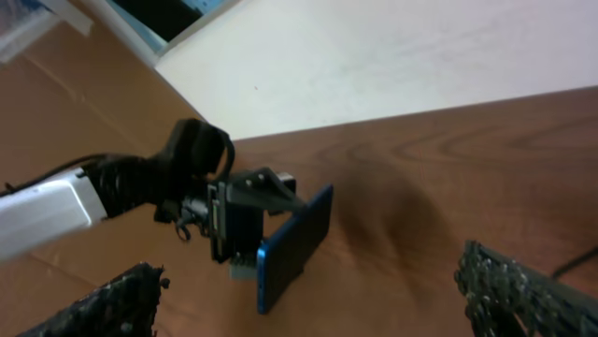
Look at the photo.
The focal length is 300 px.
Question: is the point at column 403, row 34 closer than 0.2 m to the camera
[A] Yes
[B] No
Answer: [B]

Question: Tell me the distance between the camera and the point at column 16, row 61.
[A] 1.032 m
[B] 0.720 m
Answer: [B]

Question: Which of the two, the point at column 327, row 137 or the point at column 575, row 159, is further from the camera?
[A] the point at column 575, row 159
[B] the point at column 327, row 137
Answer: [B]

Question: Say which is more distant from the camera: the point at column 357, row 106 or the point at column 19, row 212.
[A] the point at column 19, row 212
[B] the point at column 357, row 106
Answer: [B]

